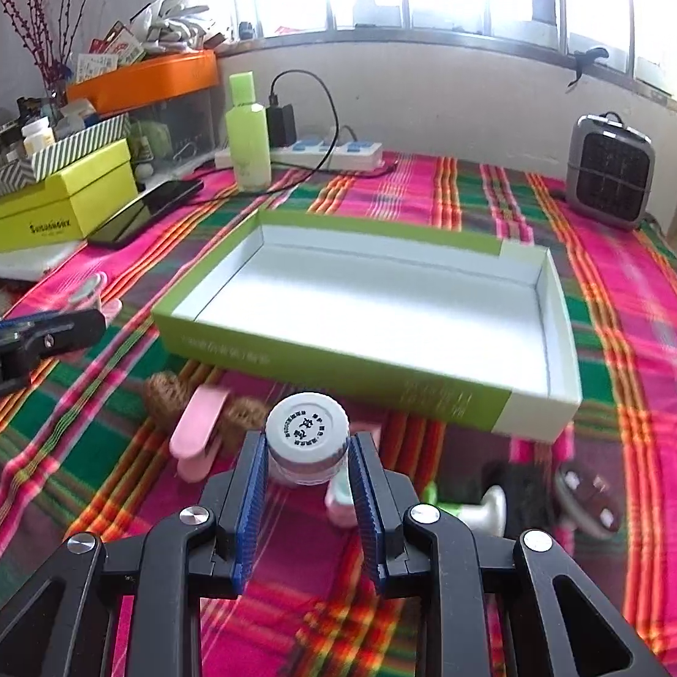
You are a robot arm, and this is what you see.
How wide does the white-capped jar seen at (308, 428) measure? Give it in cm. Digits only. 2.5
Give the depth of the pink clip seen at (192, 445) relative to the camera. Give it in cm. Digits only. 16.2
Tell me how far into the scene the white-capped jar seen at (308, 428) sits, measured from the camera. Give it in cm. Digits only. 11.6
